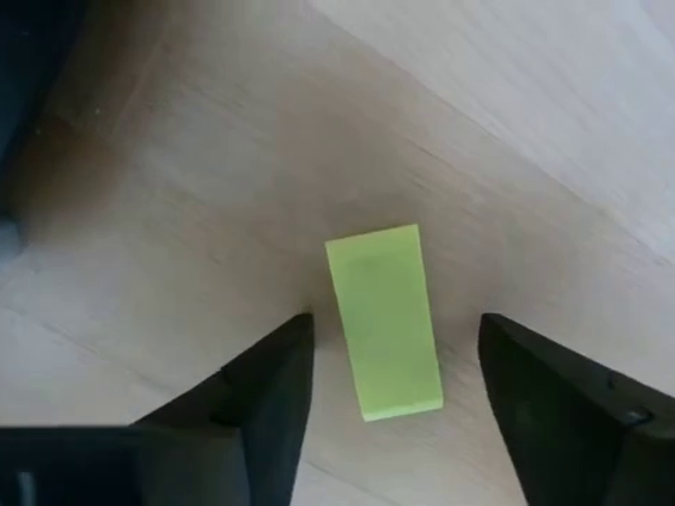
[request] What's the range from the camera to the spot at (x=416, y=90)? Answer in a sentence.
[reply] The picture puts the spot at (x=416, y=90) at a depth of 9.8 centimetres.
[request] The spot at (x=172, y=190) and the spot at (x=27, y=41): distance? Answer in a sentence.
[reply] distance from the spot at (x=172, y=190) to the spot at (x=27, y=41) is roughly 3.8 centimetres
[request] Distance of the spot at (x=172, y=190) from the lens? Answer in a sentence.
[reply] The spot at (x=172, y=190) appears at a camera distance of 10.3 centimetres.
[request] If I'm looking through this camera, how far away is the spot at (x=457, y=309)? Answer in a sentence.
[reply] From the viewpoint of this photo, the spot at (x=457, y=309) is 11.3 centimetres away.
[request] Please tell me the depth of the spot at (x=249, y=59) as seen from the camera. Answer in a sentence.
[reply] The distance between the camera and the spot at (x=249, y=59) comes out to 9.6 centimetres.
